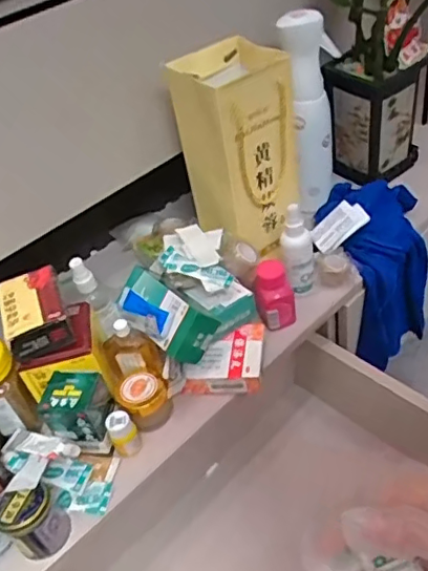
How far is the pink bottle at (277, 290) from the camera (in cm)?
72.0
